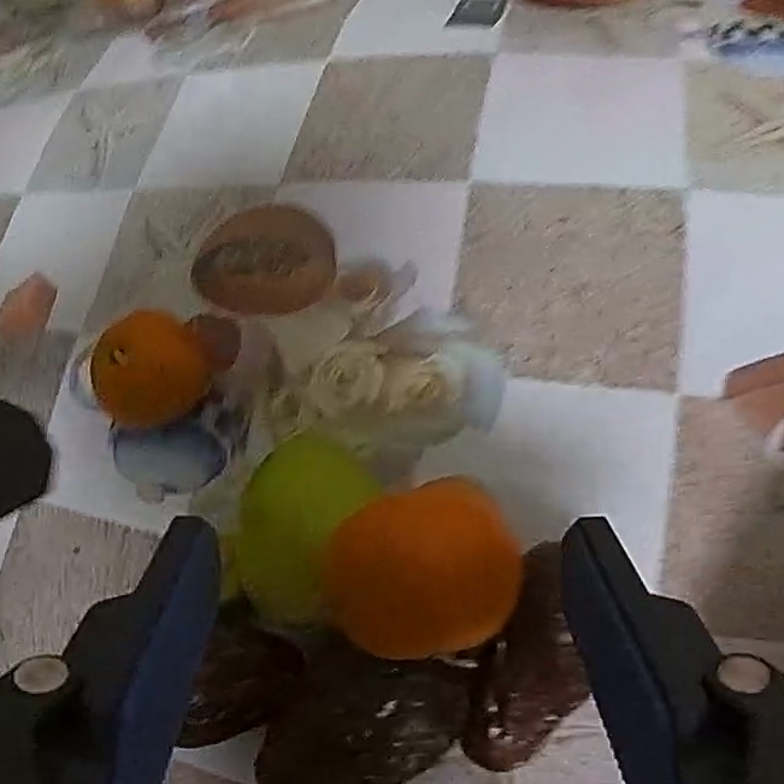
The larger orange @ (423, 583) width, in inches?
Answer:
About 1.5 inches.
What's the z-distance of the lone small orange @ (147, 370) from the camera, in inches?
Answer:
About 8.2 inches.
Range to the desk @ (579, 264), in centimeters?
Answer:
About 20.8 centimeters.
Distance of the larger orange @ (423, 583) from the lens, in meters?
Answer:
About 0.130 meters.
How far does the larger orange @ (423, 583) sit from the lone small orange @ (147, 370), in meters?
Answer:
About 0.114 meters.
